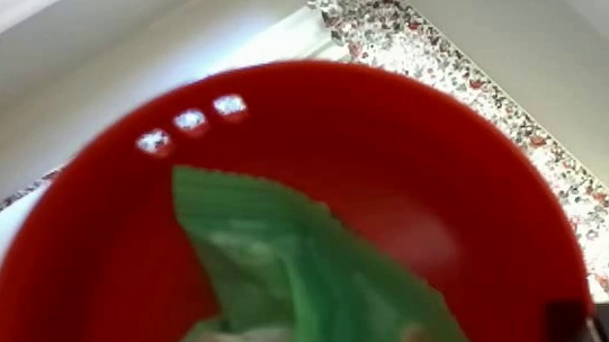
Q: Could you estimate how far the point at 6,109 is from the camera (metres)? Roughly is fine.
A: 2.4 metres
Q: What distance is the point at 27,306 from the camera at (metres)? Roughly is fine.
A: 0.2 metres
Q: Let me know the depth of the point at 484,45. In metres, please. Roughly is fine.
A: 2.5 metres
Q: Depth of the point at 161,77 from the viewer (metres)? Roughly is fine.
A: 2.5 metres
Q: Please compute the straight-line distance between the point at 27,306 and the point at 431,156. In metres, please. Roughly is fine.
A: 0.1 metres
